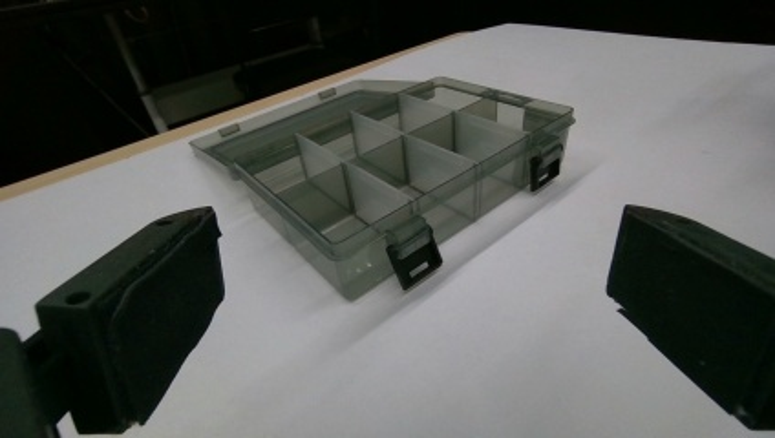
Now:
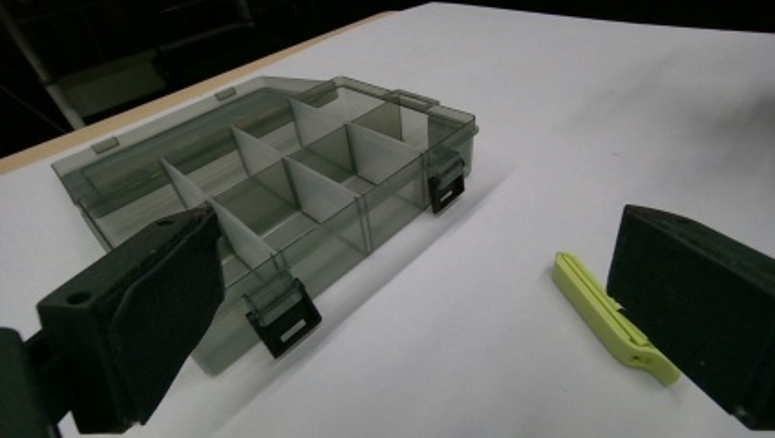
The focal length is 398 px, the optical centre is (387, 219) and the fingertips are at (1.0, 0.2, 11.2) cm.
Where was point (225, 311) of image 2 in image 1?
[363, 247]
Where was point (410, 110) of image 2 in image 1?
[507, 105]
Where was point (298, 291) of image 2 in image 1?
[428, 234]
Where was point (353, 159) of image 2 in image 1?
[455, 143]
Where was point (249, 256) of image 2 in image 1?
[372, 211]
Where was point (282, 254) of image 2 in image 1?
[417, 201]
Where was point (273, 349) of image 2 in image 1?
[403, 282]
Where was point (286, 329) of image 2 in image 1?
[413, 267]
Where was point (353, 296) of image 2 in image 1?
[464, 251]
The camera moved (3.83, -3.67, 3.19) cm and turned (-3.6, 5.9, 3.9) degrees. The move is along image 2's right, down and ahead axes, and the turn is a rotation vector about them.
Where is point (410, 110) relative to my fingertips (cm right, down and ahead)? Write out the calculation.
In image 1: (507, 105)
Lens distortion: small
Corrected for the turn = (507, 105) rotated by (3.6, -5.9, -3.9) degrees = (457, 74)
Parallax in x = 457 - 410 = 47 px
Pixels from centre = 457 - 387 = 70 px
Depth = (focal length * move right - pixels from centre * move ahead) / parallax = (398 * 3.83 - 70 * 3.19) / 47 = (1524.34 - 223.3) / 47 = 1301.04 / 47 = 27.7 cm
Right of the camera = (x - centre x) * depth / focal length = (410 - 387) * 27.7 / 398 = 1.6 cm
Down from the camera = (y - centre y) * depth / focal length = (110 - 219) * 27.7 / 398 = -7.6 cm
Offset = (right, down, depth) - fingertips = (1.6, -7.6, 27.7) - (1.0, 0.2, 11.2) = (0.6, -7.8, 16.5) cm
Would the fingertips close on that exact spot? no
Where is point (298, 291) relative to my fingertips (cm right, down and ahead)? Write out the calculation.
In image 1: (428, 234)
Lens distortion: small
Corrected for the turn = (428, 234) rotated by (3.6, -5.9, -3.9) degrees = (387, 208)
Parallax in x = 387 - 298 = 89 px
Pixels from centre = 387 - 387 = 0 px
Depth = (focal length * move right - pixels from centre * move ahead) / parallax = (398 * 3.83 - 0 * 3.19) / 89 = (1524.34 - 0) / 89 = 1524.34 / 89 = 17.1 cm
Right of the camera = (x - centre x) * depth / focal length = (298 - 387) * 17.1 / 398 = -3.8 cm
Down from the camera = (y - centre y) * depth / focal length = (291 - 219) * 17.1 / 398 = 3.1 cm
Offset = (right, down, depth) - fingertips = (-3.8, 3.1, 17.1) - (1.0, 0.2, 11.2) = (-4.8, 2.9, 5.9) cm
Would the fingertips close on that exact spot? no
